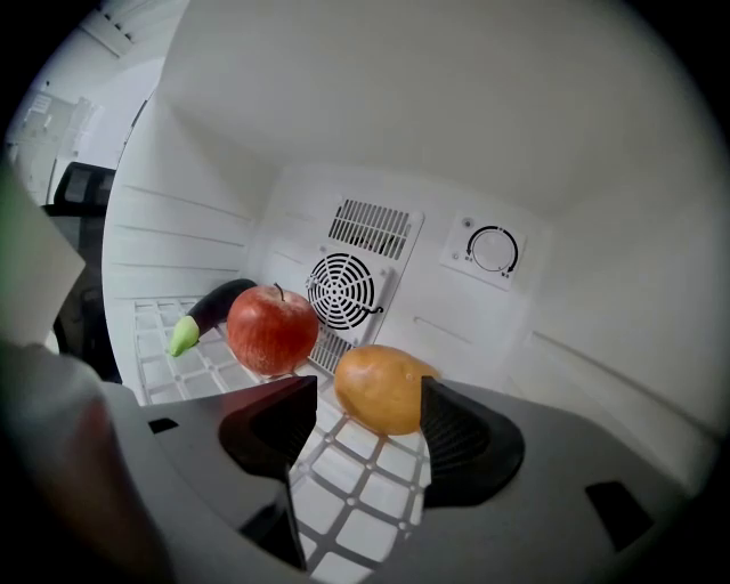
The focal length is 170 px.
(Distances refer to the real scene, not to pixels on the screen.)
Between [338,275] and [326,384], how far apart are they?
111 millimetres

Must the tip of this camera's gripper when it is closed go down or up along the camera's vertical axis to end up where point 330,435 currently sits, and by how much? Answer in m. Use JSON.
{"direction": "down", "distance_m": 0.055}

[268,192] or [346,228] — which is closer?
[346,228]

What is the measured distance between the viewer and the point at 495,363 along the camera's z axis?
12.1 centimetres

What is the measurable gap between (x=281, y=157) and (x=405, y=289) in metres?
0.243

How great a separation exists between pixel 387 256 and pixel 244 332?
137mm

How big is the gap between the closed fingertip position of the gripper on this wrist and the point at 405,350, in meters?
0.065

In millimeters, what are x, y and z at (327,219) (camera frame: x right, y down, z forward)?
(-43, -83, 189)

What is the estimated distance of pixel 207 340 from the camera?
0.131m

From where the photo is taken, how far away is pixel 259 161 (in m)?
0.183

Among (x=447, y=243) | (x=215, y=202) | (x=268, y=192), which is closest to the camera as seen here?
(x=447, y=243)

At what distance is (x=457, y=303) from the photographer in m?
0.137

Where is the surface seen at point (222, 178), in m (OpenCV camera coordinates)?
(-0.178, -0.140, 0.155)

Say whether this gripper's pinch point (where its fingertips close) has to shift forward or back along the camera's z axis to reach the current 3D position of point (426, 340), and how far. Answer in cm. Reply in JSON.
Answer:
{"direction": "forward", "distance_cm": 4.0}

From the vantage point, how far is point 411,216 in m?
0.153

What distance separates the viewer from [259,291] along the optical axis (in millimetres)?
130

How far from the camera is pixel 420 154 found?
11.6 cm

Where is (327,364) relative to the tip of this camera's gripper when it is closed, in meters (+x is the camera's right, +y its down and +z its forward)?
(-0.034, 0.027, 0.071)

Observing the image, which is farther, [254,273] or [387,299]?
[254,273]

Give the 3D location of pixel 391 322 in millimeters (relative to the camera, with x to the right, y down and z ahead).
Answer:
(25, 30, 159)

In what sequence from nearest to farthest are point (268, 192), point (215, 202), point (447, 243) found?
1. point (447, 243)
2. point (215, 202)
3. point (268, 192)

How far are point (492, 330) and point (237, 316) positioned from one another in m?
0.204

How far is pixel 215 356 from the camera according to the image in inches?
4.79

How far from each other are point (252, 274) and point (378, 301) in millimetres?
206

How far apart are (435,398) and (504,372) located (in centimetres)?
9.4

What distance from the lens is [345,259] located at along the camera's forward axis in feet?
0.568

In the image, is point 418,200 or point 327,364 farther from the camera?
point 327,364
